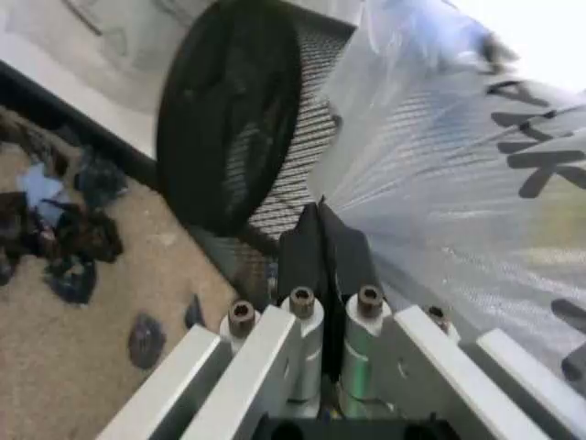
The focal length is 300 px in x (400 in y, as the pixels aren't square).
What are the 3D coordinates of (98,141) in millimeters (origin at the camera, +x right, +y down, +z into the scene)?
(-280, -87, 429)

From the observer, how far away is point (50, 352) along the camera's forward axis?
1.128 ft

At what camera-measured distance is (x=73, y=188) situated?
1.342ft

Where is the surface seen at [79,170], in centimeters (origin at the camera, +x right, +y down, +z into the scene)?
(-29.9, -5.4, 41.6)

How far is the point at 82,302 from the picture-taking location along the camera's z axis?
0.385 meters

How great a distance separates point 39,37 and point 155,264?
31.9 cm

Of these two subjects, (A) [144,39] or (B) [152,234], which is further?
(B) [152,234]

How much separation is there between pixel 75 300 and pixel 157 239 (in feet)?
0.492

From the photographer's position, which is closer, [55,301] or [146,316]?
[55,301]

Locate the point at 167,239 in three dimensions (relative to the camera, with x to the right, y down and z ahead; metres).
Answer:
(-0.220, 0.024, 0.528)

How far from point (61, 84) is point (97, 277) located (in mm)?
191

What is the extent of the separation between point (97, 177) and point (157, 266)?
0.451ft

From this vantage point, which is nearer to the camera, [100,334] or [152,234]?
[100,334]

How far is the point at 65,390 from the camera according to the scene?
34.6 centimetres

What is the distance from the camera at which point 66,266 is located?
1.235ft

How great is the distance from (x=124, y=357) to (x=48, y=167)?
214 mm

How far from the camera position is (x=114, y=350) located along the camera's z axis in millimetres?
405

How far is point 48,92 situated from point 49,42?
0.187 meters

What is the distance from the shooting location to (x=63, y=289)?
14.57 inches

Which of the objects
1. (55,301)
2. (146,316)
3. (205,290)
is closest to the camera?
(55,301)

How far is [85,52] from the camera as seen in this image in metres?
0.230

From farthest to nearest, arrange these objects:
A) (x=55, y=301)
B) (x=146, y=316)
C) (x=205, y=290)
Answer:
(x=205, y=290), (x=146, y=316), (x=55, y=301)

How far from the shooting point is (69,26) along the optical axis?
214 mm
